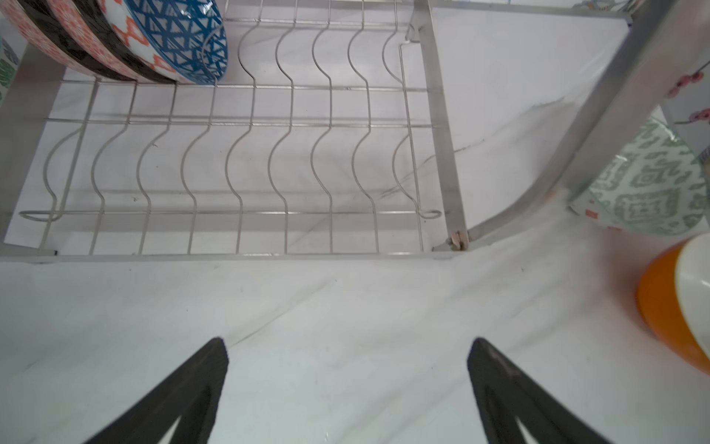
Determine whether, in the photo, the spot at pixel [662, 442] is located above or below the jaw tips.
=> Below
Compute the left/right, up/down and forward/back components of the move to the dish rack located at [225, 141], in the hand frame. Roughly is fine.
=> Left 13 centimetres, then up 3 centimetres, then forward 20 centimetres
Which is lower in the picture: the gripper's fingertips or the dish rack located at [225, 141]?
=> The gripper's fingertips
